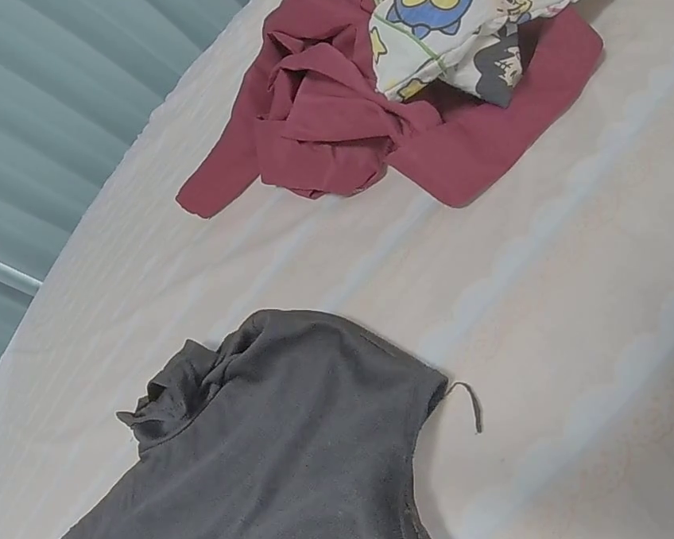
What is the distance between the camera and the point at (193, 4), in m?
1.252 metres

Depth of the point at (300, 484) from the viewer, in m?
0.197 metres

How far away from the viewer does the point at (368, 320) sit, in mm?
237 millimetres

